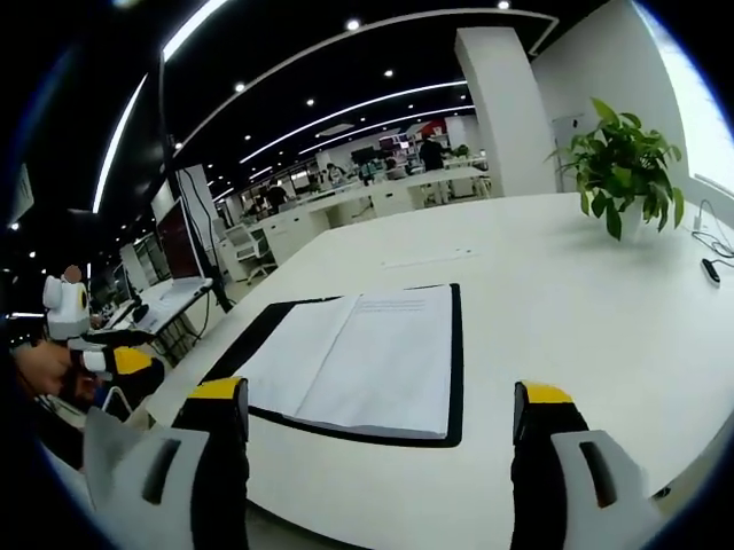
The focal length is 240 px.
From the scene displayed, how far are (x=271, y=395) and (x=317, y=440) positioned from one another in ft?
0.372

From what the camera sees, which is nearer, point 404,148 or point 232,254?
point 232,254

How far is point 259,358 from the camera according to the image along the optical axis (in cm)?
40.7

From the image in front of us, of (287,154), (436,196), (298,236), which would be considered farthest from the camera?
(287,154)

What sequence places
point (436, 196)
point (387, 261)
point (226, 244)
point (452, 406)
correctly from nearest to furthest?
point (452, 406) < point (387, 261) < point (226, 244) < point (436, 196)

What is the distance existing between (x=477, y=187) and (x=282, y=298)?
471.5cm

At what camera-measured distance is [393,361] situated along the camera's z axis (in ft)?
1.024

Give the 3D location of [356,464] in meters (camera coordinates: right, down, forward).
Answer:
(-0.021, 0.191, 0.199)

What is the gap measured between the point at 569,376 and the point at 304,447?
325mm

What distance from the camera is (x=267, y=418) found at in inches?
10.89

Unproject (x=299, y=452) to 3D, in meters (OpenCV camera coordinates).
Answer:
(-0.090, 0.201, 0.223)

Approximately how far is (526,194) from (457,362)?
277.8 centimetres

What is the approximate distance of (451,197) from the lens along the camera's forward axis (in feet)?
14.863

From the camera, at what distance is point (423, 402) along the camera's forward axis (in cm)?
23.7

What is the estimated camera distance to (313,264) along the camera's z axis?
2.706ft

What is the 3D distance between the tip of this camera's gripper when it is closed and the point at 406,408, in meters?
0.138

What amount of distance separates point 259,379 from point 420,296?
0.322 metres

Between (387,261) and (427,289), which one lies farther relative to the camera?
(387,261)

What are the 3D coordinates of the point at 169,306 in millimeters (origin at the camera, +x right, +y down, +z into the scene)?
(-582, 71, 495)

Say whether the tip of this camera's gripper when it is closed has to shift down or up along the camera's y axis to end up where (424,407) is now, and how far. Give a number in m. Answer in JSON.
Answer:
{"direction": "down", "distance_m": 0.073}

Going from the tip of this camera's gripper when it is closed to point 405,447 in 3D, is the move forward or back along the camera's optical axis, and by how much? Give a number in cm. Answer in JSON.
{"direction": "forward", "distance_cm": 8.1}

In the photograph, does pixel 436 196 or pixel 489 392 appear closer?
pixel 489 392

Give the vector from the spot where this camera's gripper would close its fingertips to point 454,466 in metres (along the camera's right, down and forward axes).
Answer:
(0.070, 0.114, 0.045)

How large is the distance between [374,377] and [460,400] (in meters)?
0.113

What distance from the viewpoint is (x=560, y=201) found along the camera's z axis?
764 mm

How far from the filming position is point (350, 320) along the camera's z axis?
431 mm

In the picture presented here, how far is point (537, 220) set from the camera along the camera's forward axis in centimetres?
63.8
